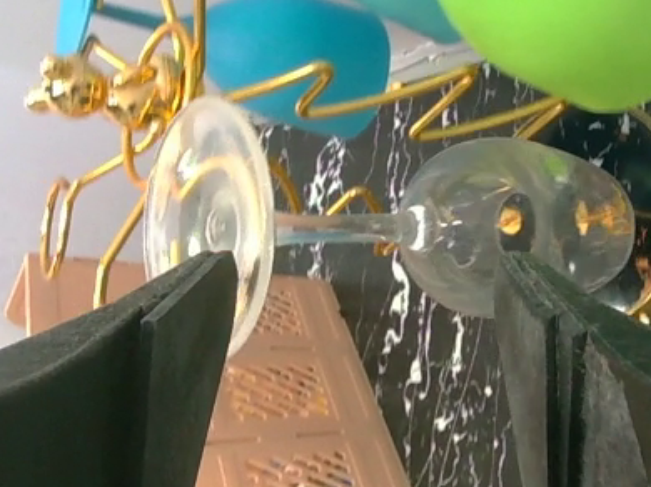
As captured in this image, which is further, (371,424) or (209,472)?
(371,424)

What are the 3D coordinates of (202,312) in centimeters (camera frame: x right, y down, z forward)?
(-2.3, 1.3, 13.0)

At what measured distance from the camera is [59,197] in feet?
2.76

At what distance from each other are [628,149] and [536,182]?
0.663 feet

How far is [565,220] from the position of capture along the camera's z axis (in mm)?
218

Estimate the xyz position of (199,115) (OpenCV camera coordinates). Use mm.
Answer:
(-32, -33, 173)

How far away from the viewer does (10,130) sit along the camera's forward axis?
0.80 meters

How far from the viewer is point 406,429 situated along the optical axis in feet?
1.80

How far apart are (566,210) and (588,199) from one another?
0.01 m

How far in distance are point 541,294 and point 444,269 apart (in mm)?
106

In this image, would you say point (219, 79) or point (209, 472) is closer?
point (219, 79)

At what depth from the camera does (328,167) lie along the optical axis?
0.69 metres

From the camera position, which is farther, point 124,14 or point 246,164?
point 124,14

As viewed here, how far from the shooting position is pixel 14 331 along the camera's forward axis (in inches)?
31.82

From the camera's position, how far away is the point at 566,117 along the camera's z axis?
0.42m

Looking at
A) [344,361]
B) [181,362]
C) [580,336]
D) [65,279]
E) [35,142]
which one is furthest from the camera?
[35,142]

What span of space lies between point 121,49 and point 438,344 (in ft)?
1.47

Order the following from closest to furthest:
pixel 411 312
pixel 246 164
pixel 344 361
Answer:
pixel 246 164
pixel 411 312
pixel 344 361

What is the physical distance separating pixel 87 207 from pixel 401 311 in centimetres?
46.7

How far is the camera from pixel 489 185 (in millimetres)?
216

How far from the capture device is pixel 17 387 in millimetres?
73

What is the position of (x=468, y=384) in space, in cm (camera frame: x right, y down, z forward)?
(10.8, 10.6, 49.7)

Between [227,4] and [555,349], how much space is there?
0.31 meters
